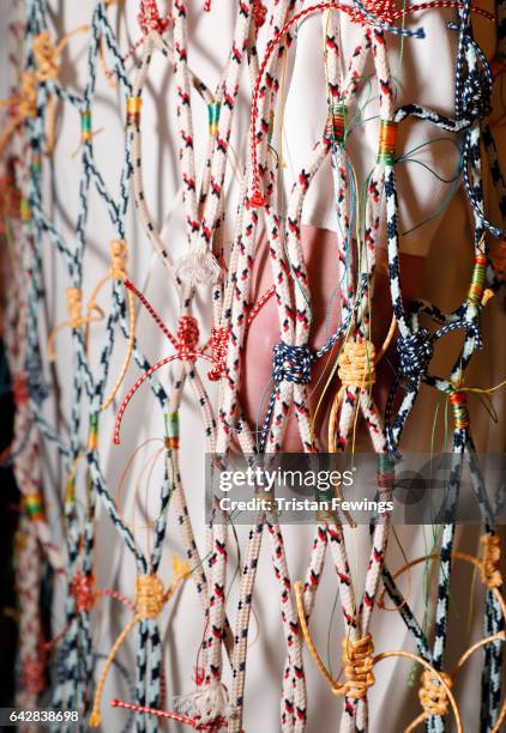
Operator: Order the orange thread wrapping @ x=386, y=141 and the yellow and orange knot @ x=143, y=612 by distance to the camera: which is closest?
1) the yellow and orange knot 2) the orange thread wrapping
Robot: 2)
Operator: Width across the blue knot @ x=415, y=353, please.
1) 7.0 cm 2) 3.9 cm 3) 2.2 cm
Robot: 3)
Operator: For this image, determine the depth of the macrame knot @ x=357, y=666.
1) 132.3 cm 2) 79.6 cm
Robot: 2)
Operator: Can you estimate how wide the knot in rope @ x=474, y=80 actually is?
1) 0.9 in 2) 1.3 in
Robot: 1)
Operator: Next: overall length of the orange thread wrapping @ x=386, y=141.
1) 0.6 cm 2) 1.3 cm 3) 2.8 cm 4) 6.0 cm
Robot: 3)
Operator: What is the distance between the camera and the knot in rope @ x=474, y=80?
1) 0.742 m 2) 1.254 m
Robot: 1)
